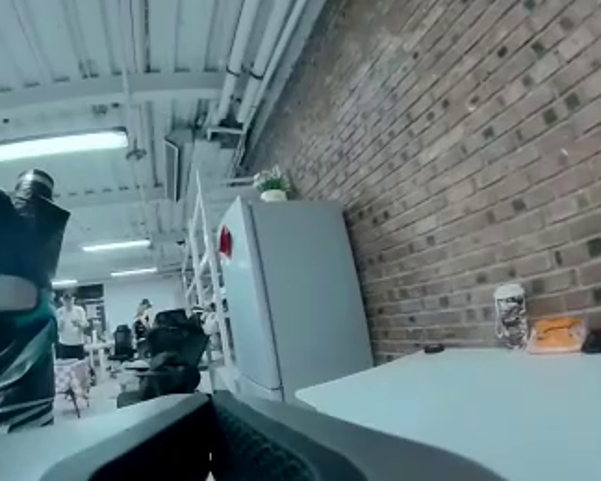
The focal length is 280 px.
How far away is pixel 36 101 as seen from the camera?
1322 mm

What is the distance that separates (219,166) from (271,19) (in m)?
1.685

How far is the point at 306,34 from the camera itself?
1574 millimetres

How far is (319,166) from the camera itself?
170.0cm

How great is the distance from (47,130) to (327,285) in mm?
2718

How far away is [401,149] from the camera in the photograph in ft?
3.803

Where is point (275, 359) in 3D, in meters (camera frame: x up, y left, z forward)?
(-0.479, 0.084, 1.084)

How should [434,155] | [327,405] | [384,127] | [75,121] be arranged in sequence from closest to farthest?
[327,405] → [434,155] → [384,127] → [75,121]

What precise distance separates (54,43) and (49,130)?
1.000 meters

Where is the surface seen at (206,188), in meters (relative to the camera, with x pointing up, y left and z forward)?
(0.362, 0.620, 1.812)

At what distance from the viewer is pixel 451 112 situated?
3.069ft

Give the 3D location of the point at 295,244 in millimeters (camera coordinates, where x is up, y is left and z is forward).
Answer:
(-17, 19, 1278)

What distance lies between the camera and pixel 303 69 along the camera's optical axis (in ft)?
5.570

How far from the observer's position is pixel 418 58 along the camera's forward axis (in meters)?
0.994

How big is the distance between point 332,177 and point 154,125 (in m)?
1.863

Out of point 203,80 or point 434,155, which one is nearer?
point 434,155

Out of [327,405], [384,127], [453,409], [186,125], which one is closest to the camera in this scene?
[453,409]

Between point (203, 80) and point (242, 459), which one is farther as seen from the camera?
point (203, 80)

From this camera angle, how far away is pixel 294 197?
202.1cm

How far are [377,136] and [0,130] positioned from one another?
9.806 feet

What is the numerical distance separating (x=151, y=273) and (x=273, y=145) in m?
2.699

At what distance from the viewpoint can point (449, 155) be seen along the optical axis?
0.972 metres

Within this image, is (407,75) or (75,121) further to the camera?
(75,121)
